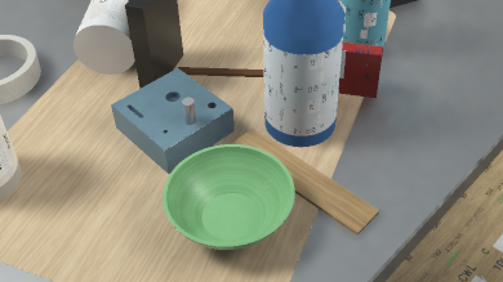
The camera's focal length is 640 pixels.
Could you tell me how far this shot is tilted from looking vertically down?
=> 45 degrees
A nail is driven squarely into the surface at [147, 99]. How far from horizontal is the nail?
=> 90 degrees
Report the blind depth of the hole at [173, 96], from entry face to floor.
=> 0.7 cm
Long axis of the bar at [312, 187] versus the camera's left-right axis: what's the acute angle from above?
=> 44 degrees
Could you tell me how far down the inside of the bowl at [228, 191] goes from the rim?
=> 3.1 cm
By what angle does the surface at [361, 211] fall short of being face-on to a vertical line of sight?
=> 0 degrees
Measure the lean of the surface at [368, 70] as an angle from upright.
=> 0 degrees
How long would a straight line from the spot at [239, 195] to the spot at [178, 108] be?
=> 10.4 cm
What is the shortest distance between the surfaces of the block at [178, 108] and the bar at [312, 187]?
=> 1.2 cm
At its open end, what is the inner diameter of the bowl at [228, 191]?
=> 10.0 cm
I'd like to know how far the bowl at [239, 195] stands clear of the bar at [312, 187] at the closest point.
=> 2.1 cm
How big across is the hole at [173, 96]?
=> 1.4 cm
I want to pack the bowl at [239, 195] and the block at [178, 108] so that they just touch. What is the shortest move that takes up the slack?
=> 2.5 cm
